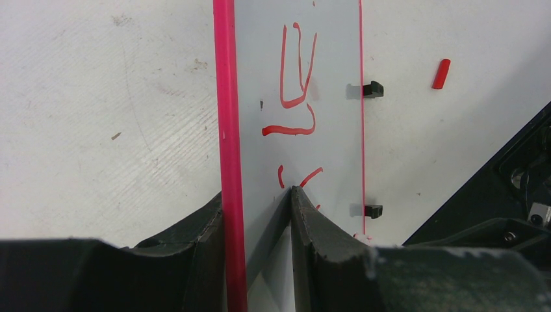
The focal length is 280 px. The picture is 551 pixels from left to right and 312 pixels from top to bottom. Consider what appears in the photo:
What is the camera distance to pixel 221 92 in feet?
0.316

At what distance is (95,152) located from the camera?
0.315 meters

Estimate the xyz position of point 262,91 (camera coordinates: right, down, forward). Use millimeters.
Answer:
(-5, -28, 117)

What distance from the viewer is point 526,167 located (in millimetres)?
398

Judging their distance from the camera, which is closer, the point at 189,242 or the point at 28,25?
the point at 189,242

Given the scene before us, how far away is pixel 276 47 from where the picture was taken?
13.0 centimetres

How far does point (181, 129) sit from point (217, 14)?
0.251 meters

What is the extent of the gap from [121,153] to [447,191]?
0.427 m

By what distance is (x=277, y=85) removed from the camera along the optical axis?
130 mm

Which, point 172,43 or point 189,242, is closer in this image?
point 189,242

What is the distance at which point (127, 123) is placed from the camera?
0.318 meters

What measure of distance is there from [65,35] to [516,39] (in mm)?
579

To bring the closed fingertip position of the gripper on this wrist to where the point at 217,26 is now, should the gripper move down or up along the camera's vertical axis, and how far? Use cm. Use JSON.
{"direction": "up", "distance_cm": 6.2}

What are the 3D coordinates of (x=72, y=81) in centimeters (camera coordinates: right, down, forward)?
(-22.2, -8.6, 30.6)

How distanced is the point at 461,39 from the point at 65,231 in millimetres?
554

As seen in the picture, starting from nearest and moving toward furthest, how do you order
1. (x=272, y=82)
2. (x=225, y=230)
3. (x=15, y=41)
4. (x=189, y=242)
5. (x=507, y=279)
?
1. (x=507, y=279)
2. (x=189, y=242)
3. (x=225, y=230)
4. (x=272, y=82)
5. (x=15, y=41)

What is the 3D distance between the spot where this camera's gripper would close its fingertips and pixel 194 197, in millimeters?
208

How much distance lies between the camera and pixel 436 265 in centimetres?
3.2

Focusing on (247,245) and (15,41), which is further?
(15,41)

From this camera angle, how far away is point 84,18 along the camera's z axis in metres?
0.304

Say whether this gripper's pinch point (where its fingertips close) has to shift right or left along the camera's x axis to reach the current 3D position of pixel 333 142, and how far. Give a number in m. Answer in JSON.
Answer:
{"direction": "right", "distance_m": 0.051}

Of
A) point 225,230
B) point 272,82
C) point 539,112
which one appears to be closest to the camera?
point 225,230

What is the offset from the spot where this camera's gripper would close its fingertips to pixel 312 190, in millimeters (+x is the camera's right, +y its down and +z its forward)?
(29, 2, 26)

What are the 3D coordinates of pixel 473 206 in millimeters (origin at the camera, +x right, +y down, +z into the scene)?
(284, 66, 395)

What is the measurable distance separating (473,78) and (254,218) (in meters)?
0.419

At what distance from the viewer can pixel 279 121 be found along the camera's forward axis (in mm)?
132

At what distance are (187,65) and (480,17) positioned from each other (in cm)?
40.0
